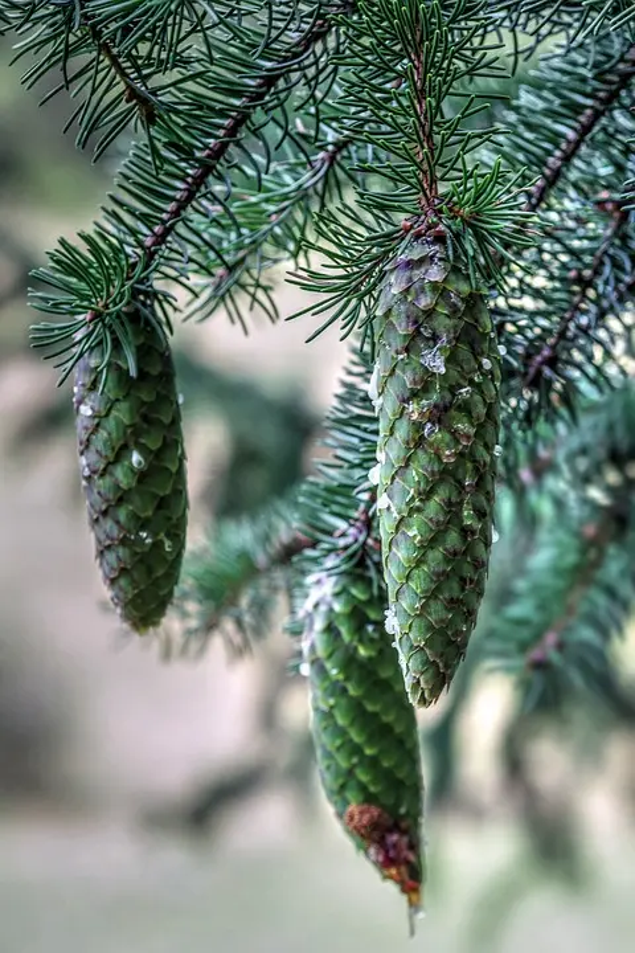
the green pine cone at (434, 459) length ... 4.3 in
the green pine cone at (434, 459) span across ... 1.1 in
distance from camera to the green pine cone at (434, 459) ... 14.5 in
